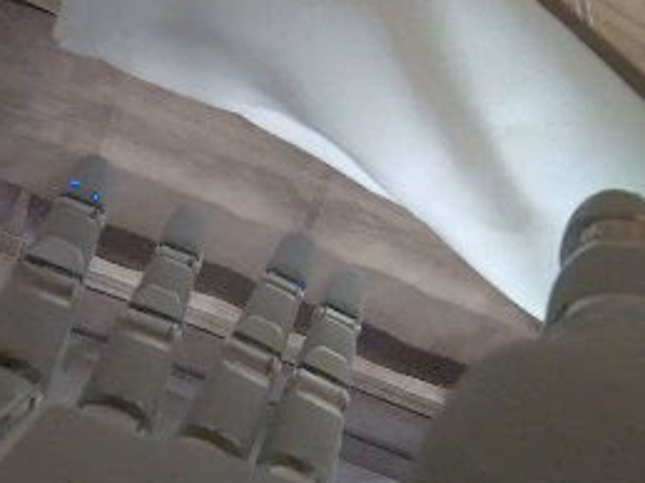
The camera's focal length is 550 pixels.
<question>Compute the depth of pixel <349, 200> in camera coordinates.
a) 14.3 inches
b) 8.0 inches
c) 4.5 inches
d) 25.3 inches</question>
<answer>d</answer>
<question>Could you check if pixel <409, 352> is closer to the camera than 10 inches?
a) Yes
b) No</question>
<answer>b</answer>
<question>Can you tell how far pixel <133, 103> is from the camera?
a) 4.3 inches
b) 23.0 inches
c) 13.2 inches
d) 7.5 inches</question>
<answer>b</answer>
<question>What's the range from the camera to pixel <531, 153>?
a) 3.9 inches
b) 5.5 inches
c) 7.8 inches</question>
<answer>c</answer>
